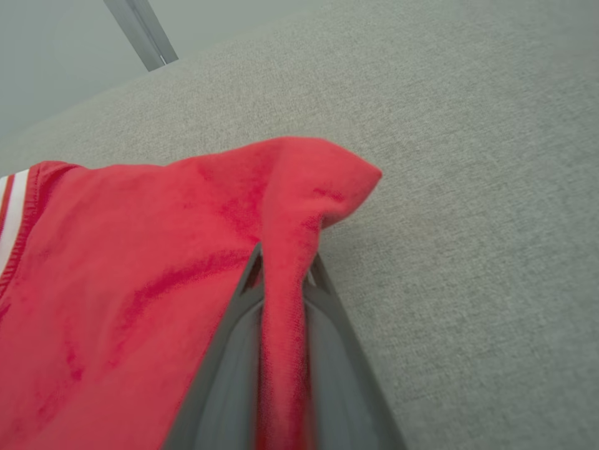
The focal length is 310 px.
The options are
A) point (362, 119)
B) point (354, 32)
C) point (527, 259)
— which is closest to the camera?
point (527, 259)

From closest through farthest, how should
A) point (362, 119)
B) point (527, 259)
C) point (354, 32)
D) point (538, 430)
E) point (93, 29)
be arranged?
1. point (538, 430)
2. point (527, 259)
3. point (362, 119)
4. point (354, 32)
5. point (93, 29)

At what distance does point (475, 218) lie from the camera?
0.451 feet

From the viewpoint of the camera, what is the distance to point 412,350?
4.46 inches

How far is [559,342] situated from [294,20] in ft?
1.116

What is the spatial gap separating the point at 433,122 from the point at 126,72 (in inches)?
26.69

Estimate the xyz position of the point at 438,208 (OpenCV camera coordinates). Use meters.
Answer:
(0.062, -0.007, 0.143)

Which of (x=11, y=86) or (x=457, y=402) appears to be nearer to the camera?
(x=457, y=402)

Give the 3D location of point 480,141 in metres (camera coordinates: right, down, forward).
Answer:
(0.090, -0.042, 0.160)

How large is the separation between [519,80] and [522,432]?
17.8 cm

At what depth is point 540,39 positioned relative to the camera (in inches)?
7.95

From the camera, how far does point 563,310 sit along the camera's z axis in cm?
11.3

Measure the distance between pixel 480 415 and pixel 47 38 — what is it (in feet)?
2.677

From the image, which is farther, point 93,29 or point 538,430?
point 93,29

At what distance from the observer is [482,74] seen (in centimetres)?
19.1

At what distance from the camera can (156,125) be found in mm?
243

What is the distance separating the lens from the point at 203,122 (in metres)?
0.227

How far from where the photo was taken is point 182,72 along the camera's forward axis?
30.6 cm

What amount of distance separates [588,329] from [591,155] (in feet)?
0.272

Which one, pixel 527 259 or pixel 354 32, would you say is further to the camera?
pixel 354 32

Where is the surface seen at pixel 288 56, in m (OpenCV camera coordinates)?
(-0.010, -0.145, 0.262)

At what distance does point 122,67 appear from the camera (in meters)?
0.608

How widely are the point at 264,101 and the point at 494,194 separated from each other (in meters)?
0.158
